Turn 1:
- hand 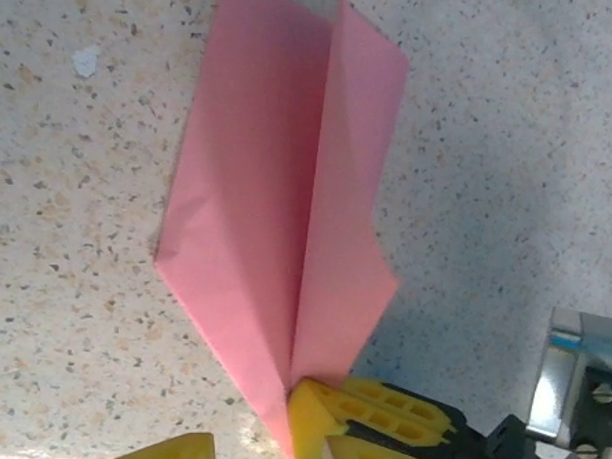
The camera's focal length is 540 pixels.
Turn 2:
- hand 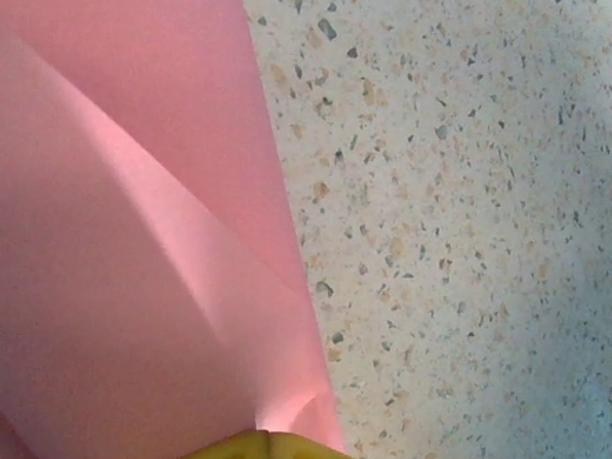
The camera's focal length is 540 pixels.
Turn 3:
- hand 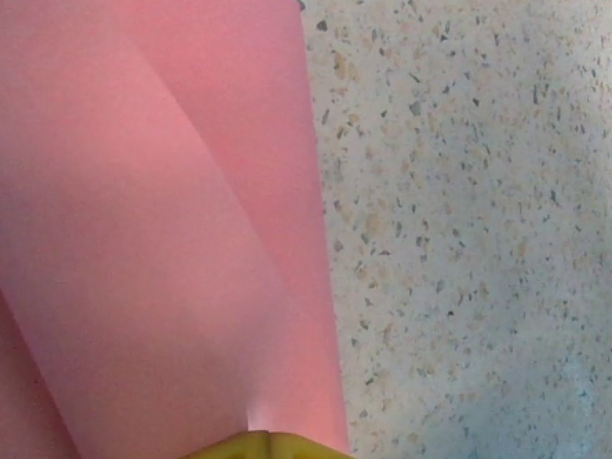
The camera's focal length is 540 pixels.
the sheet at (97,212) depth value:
3 inches.
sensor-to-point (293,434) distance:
3 inches.
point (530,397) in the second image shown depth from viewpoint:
6 inches.
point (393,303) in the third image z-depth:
5 inches.
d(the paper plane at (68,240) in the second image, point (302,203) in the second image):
2 inches.
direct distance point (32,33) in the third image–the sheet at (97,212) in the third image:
1 inch.
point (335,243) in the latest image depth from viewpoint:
4 inches.
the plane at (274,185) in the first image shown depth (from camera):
8 inches.
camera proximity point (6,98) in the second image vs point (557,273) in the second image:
Point (6,98) in the second image.
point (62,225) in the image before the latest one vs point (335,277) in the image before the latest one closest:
Point (62,225) in the image before the latest one.
